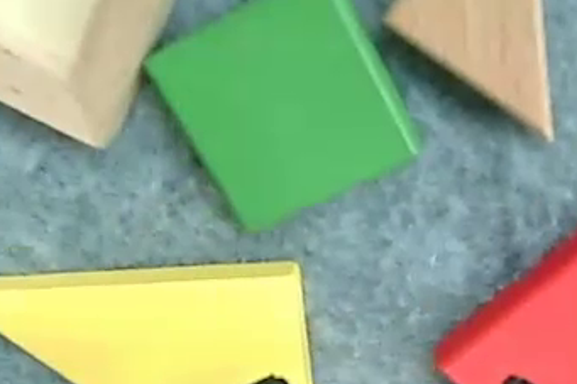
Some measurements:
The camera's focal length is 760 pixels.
[request] If a vertical line is drawn on the image halfway between the yellow triangle and the green square, is the green square to its right or left?
[reply] right
[request] If this photo were printed and then turned round through a half circle, which side would the yellow triangle be on, right or left?
[reply] right
[request] Turn the image upside down: which of the yellow triangle or the green square would now appear higher?
[reply] the yellow triangle
